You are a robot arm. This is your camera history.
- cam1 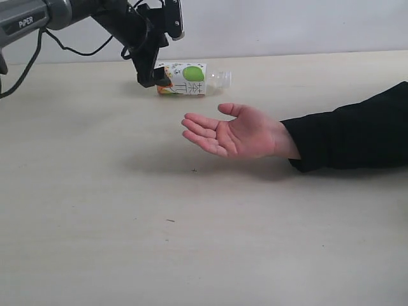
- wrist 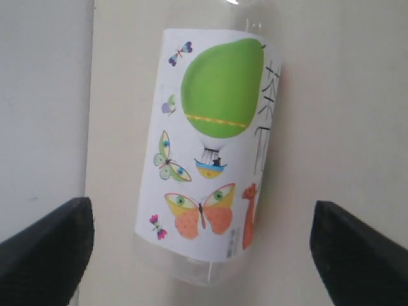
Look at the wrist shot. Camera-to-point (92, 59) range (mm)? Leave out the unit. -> 274
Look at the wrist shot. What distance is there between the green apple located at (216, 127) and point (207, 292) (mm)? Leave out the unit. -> 130
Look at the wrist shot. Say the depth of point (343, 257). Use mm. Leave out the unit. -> 97
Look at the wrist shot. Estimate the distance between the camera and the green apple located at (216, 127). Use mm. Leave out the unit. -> 150
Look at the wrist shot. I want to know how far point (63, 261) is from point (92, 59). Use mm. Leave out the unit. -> 214
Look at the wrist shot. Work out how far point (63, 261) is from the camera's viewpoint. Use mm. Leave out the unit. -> 96
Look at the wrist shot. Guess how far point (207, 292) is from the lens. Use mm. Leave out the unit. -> 218
